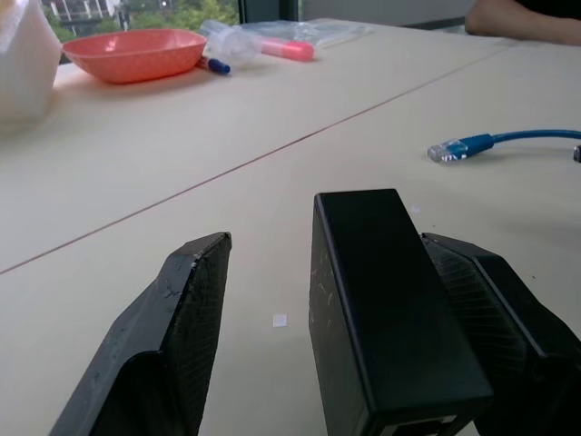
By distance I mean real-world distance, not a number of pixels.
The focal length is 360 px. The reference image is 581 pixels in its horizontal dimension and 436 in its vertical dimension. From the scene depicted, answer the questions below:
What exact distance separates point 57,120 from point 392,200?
343mm

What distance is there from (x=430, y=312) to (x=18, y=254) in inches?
7.46

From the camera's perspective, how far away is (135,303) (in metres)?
0.066

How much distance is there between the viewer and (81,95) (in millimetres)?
374

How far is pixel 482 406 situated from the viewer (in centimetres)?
5.8

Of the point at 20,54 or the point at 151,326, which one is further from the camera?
the point at 20,54

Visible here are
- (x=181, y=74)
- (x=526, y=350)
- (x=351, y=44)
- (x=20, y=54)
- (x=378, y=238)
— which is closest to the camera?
(x=526, y=350)

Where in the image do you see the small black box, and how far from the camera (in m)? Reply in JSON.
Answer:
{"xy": [380, 309], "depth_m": 0.066}

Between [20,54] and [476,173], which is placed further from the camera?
[20,54]

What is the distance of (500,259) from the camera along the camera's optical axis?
0.074 m

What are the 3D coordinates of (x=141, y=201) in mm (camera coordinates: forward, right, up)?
(205, -86, 11)

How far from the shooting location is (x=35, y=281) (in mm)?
157

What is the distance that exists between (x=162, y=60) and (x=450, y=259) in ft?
1.293

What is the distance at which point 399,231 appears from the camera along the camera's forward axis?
8.2cm

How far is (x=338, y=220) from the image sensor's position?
8.4cm

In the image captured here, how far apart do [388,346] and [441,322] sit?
0.011m

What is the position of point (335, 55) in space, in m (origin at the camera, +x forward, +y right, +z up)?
(0.480, 0.061, 0.221)

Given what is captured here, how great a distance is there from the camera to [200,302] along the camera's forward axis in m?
0.073
